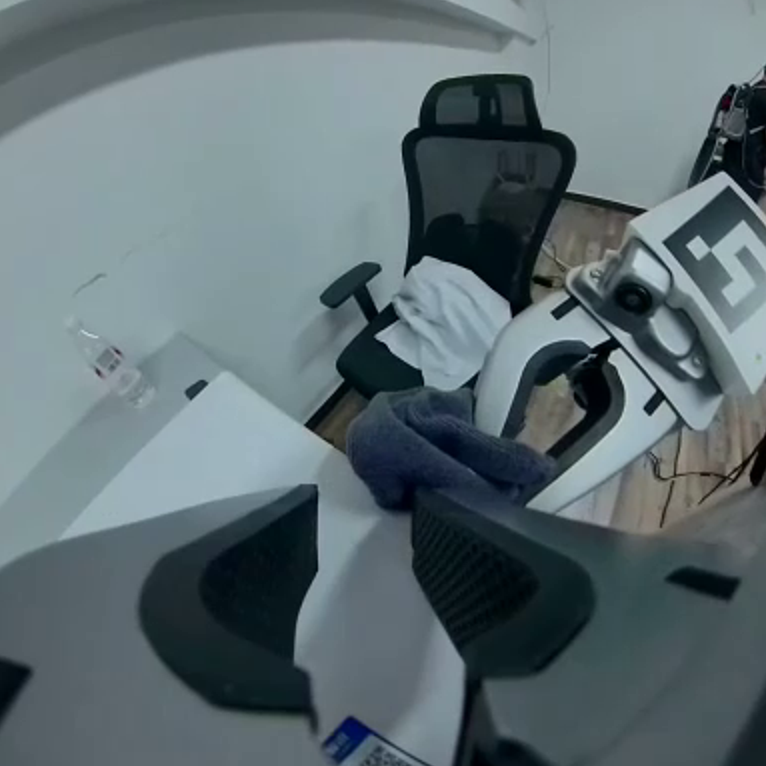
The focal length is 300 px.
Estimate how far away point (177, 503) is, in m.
0.138
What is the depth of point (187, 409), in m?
0.181
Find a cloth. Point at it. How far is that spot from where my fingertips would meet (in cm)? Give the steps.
Where the fingertips would meet: pixel (385, 488), depth ≈ 11.0 cm
Cloth: pixel (437, 439), depth ≈ 11.9 cm
Ahead = object depth - fingertip depth = 11.9 - 11.0 = 0.9 cm
Right of the fingertips ≈ 2.2 cm
Down from the fingertips ≈ -1.7 cm
Total distance = √(ahead² + right² + down²) = √(0.9² + 2.2² + (-1.7)²) = 2.9 cm
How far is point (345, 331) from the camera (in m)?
1.221
